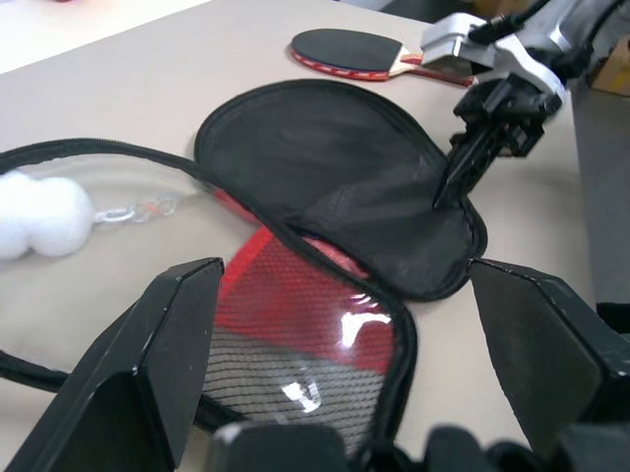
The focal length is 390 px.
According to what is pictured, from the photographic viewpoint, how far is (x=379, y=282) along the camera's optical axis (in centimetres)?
24.5

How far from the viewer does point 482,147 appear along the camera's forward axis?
28.8 cm

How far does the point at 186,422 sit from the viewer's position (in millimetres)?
73

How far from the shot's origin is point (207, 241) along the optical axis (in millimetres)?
252

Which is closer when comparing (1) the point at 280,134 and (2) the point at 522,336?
(2) the point at 522,336

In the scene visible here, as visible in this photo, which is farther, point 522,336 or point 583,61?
point 583,61

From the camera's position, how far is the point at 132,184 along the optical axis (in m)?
0.28

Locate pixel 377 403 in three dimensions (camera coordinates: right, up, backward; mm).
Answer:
(31, -83, -191)

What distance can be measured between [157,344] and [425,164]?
1.037ft

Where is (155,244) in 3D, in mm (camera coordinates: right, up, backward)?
(-102, -4, -247)

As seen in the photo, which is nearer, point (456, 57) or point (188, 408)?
point (188, 408)

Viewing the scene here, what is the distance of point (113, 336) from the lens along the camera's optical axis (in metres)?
0.06

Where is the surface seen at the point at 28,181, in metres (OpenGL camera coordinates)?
(-0.170, 0.033, -0.227)

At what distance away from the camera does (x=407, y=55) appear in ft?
1.73

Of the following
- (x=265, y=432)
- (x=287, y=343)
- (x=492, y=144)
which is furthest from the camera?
(x=492, y=144)

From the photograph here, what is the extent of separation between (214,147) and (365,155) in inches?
5.11

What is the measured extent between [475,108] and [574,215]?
13.4 centimetres

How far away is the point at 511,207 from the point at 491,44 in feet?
0.42

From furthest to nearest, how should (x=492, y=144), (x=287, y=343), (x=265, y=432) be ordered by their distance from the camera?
1. (x=492, y=144)
2. (x=287, y=343)
3. (x=265, y=432)

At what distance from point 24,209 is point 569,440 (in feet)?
0.85

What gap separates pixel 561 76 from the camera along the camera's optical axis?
0.908 ft

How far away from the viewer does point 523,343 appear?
0.252 ft

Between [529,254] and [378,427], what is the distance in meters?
0.18
